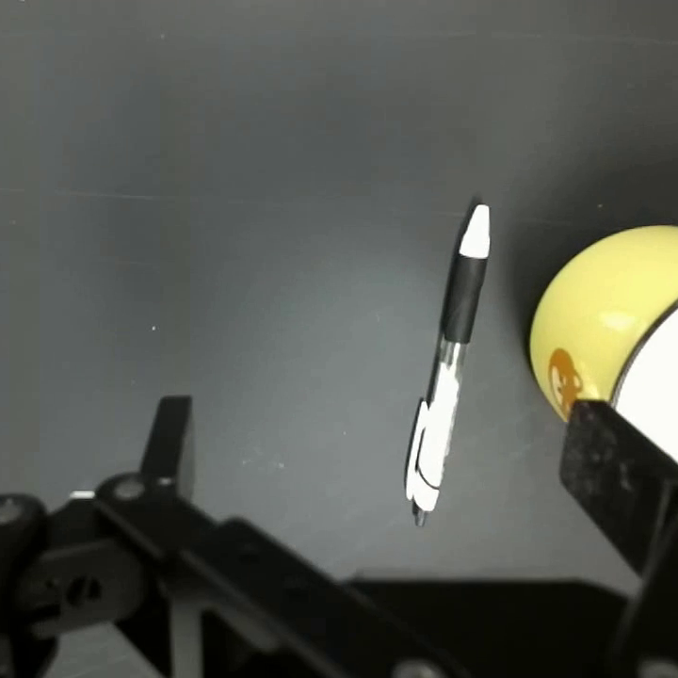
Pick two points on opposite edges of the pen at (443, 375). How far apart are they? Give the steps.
True size ≈ 13.8 cm
Opposite edges: (415, 520), (477, 205)
Size in pixels = √((477 - 415)² + (520 - 205)²) = 321 px
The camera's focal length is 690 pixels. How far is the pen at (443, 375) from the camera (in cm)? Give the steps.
Distance = focal length × true size / size in pixels = 690 × 13.8 / 321 = 29.7 cm
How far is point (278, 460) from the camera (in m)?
0.304
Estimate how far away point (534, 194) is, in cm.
26.5
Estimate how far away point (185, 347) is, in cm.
28.9
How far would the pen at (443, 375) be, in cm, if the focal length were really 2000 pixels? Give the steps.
Distance = focal length × true size / size in pixels = 2000 × 13.8 / 321 = 86.0 cm
